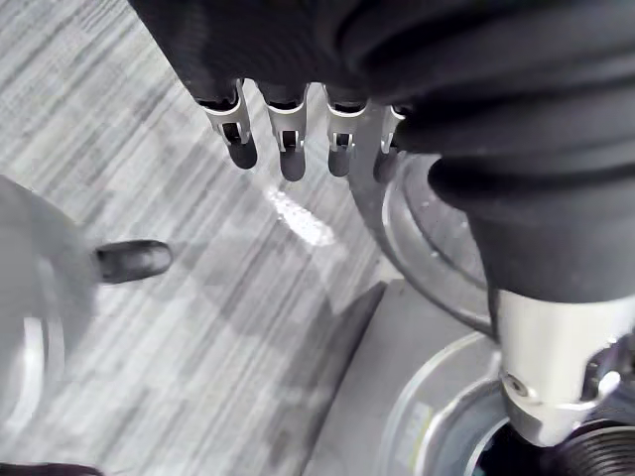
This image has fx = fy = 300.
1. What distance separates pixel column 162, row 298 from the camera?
Approximately 547 mm.
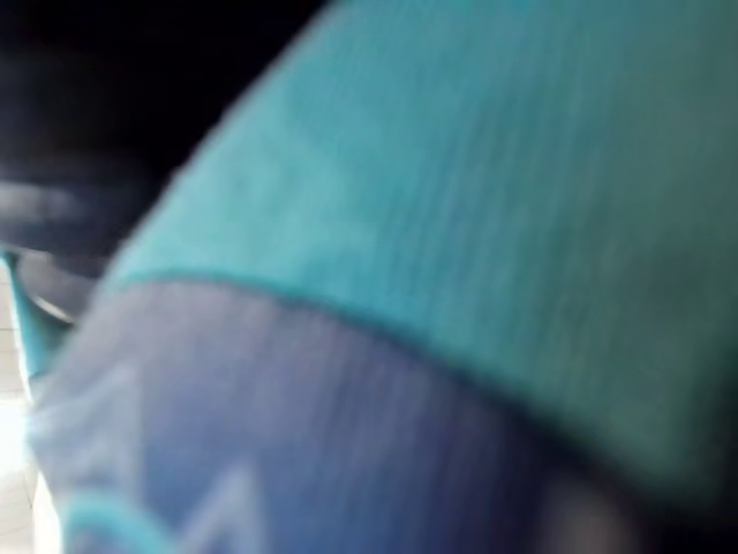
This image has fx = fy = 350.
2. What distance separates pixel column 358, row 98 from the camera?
Approximately 81 mm.
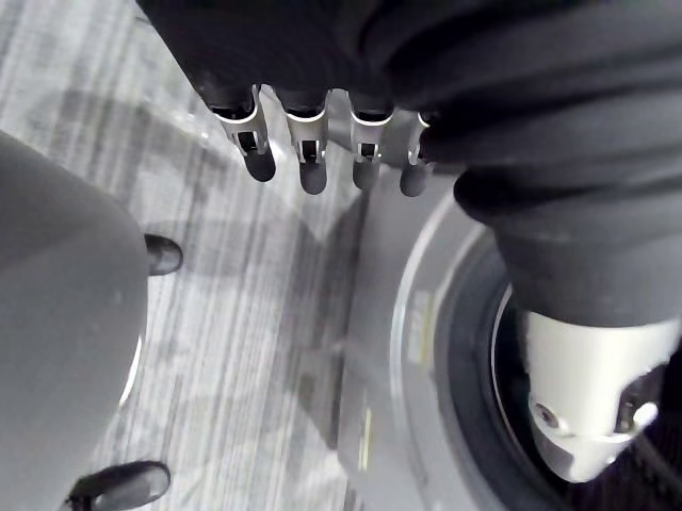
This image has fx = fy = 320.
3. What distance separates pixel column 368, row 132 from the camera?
Approximately 140 mm.
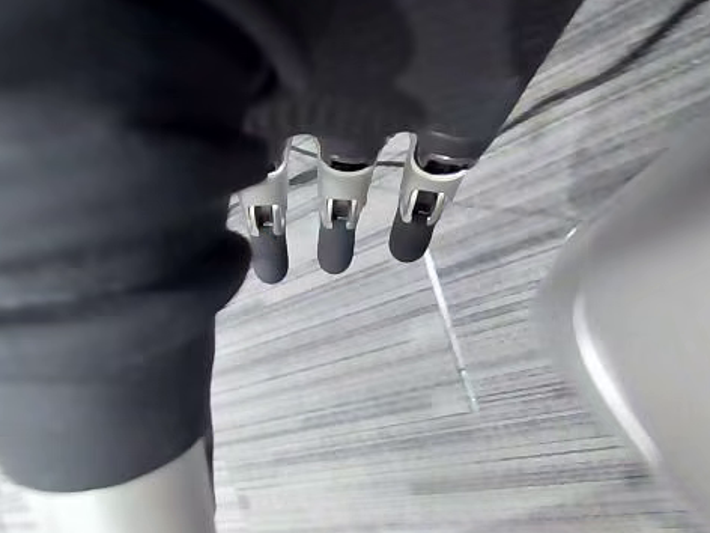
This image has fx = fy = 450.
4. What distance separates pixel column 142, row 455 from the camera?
Approximately 55 mm.
